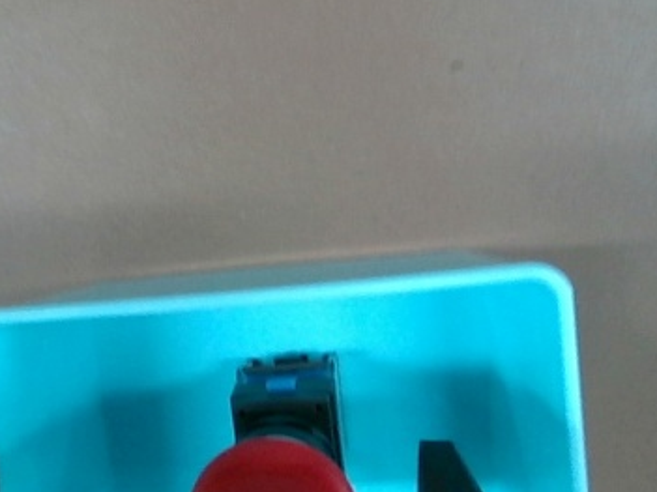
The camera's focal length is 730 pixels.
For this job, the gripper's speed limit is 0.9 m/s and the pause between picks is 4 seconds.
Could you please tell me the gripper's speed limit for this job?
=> The gripper's speed limit is 0.9 m/s.
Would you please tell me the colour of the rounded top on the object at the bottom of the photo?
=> Red
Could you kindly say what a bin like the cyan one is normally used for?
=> It is normally used for holding and storing items.
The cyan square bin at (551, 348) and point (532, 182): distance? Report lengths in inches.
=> 2.8 in.
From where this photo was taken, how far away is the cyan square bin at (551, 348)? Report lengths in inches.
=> 6.8 in.
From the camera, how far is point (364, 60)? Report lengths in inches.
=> 8.8 in.
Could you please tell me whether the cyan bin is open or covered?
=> Open, with no lid on
